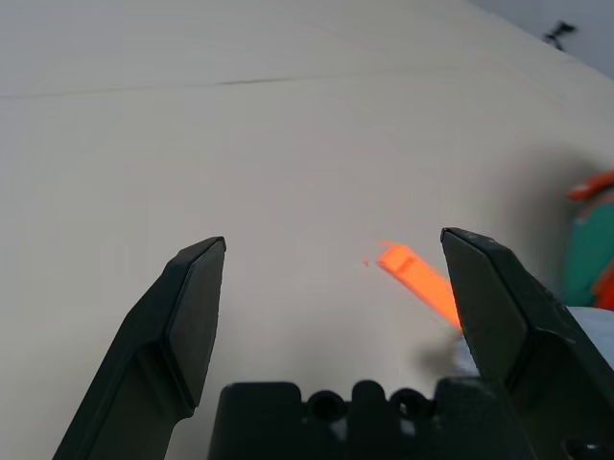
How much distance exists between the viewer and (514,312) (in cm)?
8.0

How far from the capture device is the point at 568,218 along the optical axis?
0.355 meters

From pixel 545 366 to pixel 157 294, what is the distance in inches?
3.23

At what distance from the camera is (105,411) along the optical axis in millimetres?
63

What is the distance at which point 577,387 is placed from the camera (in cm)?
6.7

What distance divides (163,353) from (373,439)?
1.72 inches

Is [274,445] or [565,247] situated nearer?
[274,445]

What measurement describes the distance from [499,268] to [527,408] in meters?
0.030

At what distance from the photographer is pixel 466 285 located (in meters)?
0.104

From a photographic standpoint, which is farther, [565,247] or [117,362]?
[565,247]

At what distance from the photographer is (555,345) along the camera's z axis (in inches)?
2.84

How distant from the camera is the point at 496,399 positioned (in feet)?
0.201

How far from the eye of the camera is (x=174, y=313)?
8.0cm

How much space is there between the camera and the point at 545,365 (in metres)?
0.074

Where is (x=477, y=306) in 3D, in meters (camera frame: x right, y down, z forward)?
(0.044, 0.019, 0.097)

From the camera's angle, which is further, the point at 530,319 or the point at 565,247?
the point at 565,247

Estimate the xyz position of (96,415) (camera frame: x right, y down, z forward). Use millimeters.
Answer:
(-35, 30, 62)

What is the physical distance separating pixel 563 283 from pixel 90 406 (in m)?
0.321

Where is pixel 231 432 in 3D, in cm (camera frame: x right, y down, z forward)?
(-1.2, 3.1, 5.7)

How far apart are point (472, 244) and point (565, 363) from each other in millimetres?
38
